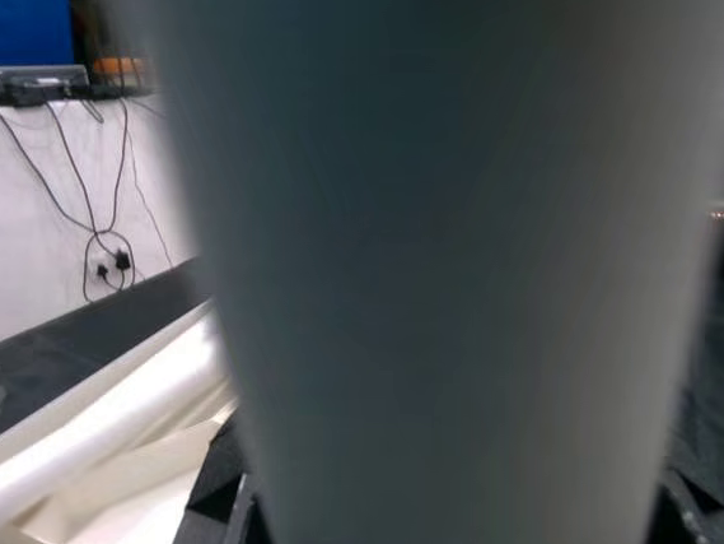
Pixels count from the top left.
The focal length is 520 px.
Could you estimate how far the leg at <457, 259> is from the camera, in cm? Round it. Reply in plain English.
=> The z-distance from the camera to the leg at <457, 259> is 5 centimetres.
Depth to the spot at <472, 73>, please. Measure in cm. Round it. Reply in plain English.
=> The distance between the lens and the spot at <472, 73> is 4 centimetres.
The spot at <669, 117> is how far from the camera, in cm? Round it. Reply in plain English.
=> In camera coordinates, the spot at <669, 117> has a depth of 4 centimetres.
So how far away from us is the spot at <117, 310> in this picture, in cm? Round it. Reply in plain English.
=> From the lens, the spot at <117, 310> is about 60 centimetres away.
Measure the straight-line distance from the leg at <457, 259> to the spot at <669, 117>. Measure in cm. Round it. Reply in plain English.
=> From the leg at <457, 259> to the spot at <669, 117> it is 2 centimetres.
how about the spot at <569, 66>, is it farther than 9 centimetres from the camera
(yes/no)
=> No
